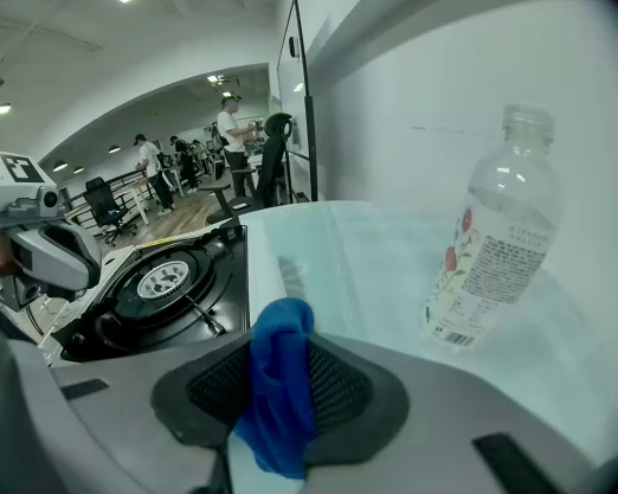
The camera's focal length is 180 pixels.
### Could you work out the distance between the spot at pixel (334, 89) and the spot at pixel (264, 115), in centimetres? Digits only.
384.2

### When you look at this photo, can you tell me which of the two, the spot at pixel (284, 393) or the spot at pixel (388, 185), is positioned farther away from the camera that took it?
spot at pixel (388, 185)

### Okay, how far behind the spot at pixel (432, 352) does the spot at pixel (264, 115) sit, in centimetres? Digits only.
367.1

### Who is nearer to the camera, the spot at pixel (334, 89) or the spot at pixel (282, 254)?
spot at pixel (282, 254)

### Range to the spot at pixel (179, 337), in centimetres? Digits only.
11.0

